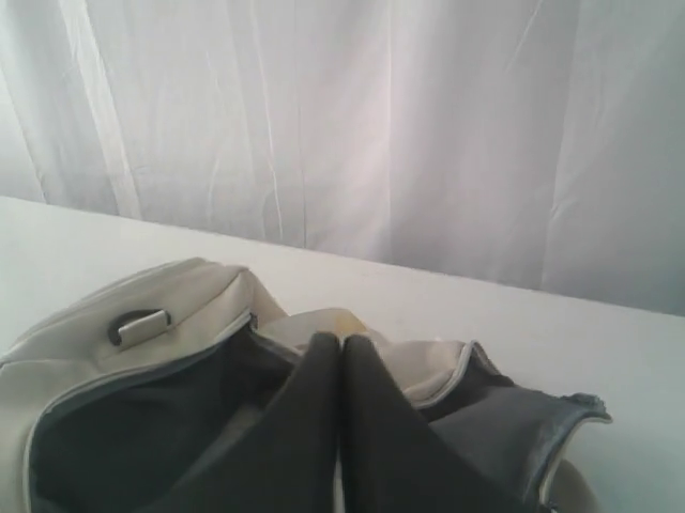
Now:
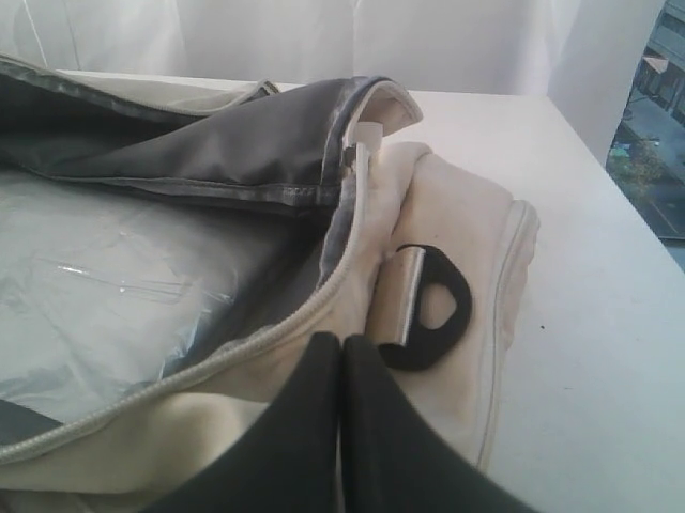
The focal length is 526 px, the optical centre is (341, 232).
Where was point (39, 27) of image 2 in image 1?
[281, 207]
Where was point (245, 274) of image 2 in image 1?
out of view
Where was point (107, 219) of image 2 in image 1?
hidden
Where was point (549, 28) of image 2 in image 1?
out of view
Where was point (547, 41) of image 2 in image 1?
out of view
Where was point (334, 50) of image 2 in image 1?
[525, 253]
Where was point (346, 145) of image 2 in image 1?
[542, 501]
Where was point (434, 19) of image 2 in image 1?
[631, 240]
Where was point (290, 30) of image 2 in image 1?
[485, 233]
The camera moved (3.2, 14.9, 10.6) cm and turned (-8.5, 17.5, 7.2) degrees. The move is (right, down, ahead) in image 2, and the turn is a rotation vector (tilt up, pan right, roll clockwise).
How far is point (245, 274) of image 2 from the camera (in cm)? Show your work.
In image 1: out of view, so can't triangulate
Depth by eye: about 28.0 cm
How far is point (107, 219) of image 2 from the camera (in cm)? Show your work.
In image 1: hidden, so can't triangulate
Depth by eye: about 30.6 cm
